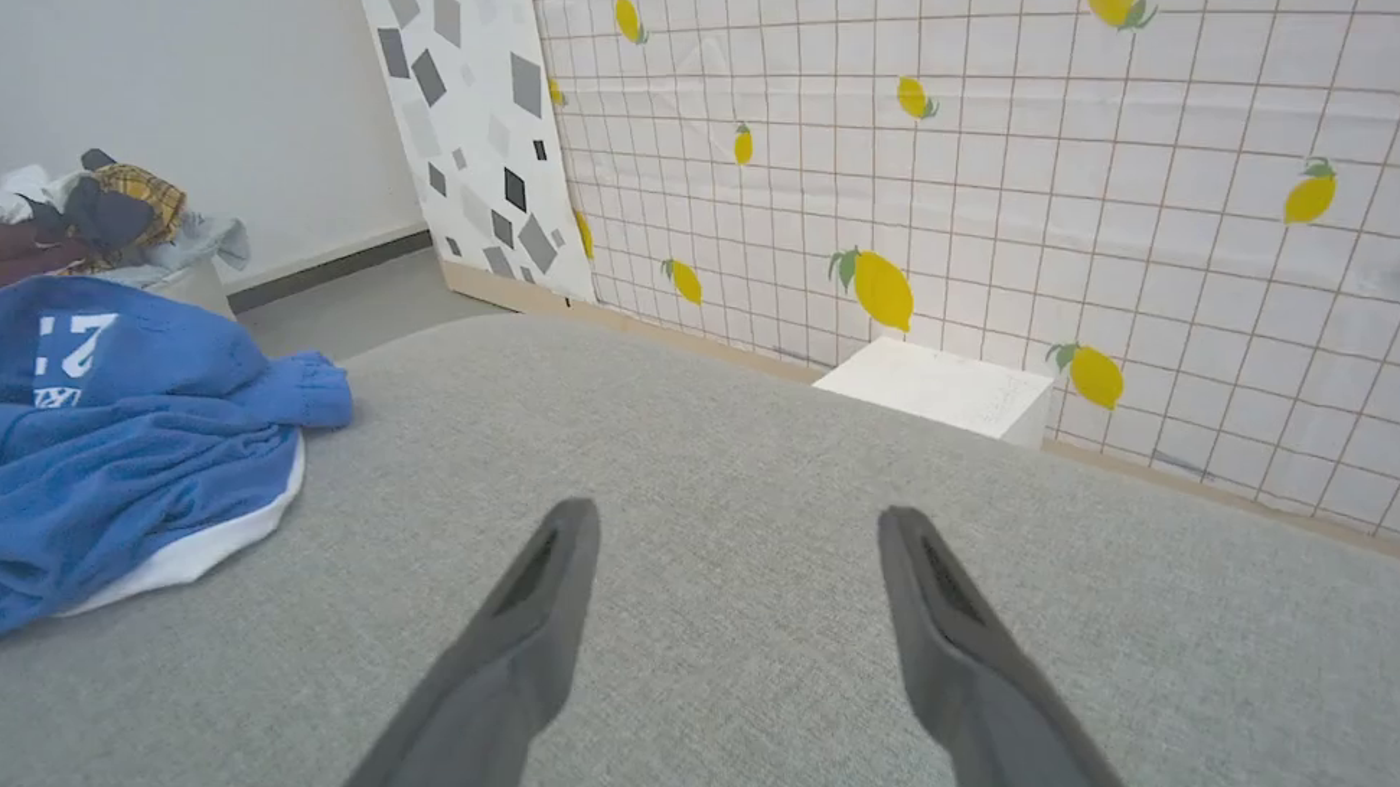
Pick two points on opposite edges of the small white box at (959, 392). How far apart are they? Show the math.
Real span ≈ 23.0 cm
Opposite edges: (841, 363), (1046, 414)
Apparent span = √((1046 - 841)² + (414 - 363)²) = 211 px
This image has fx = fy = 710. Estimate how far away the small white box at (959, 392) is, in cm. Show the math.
Depth = focal length × real span / apparent span = 710 × 23.0 / 211 = 77.4 cm
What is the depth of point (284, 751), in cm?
19.8
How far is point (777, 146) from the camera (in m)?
0.860
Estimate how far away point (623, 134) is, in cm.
101.9
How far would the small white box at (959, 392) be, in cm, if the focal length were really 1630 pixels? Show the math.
Depth = focal length × real span / apparent span = 1630 × 23.0 / 211 = 177.7 cm
